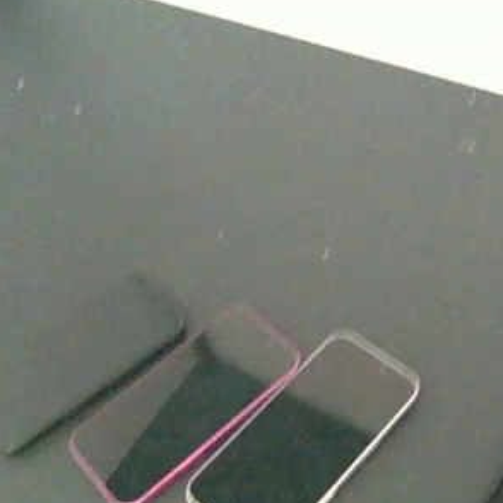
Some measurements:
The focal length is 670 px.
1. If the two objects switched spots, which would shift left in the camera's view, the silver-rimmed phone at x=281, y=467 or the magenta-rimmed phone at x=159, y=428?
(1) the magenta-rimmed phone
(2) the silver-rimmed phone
(2)
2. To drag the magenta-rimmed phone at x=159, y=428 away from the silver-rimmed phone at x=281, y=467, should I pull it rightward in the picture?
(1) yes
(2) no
(2)
